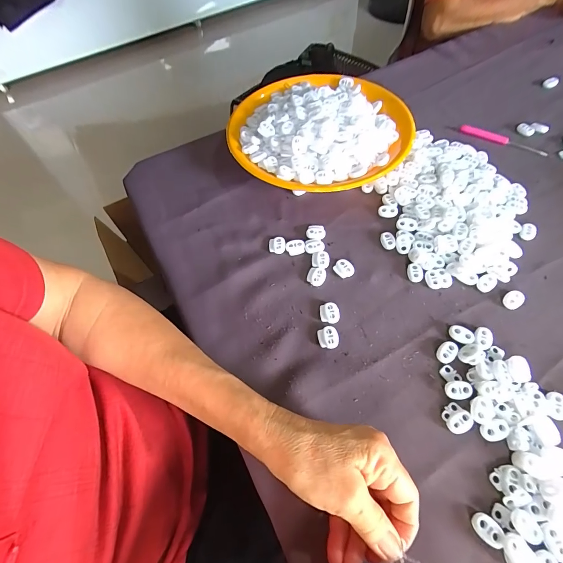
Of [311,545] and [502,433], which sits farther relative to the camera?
[502,433]

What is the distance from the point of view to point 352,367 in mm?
294

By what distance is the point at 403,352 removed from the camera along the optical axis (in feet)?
0.984

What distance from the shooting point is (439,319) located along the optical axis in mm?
314

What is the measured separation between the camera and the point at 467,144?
43.2cm

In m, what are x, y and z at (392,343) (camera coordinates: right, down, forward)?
(0.107, 0.060, 0.305)

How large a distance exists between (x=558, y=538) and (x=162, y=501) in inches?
11.85

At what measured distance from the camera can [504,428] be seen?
257 millimetres

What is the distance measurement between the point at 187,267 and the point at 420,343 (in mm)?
259

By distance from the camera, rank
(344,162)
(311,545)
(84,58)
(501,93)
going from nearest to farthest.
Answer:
(311,545) < (344,162) < (501,93) < (84,58)

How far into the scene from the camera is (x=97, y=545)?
0.215 metres

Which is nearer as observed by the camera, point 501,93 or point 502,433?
point 502,433

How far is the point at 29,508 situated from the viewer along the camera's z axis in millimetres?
191

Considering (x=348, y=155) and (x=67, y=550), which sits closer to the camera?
(x=67, y=550)

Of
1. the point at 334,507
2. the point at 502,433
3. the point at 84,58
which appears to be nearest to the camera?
the point at 334,507

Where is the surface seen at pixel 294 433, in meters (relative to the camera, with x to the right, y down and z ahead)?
(0.009, 0.100, 0.207)

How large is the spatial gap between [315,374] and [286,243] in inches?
5.99

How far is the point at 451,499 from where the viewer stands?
9.46 inches

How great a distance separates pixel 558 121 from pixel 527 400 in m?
0.428

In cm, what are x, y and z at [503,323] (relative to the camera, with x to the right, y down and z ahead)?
(21.6, 4.0, 30.8)

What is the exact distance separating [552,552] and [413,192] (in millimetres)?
342

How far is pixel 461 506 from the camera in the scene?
0.780ft

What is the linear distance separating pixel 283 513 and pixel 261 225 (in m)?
0.287
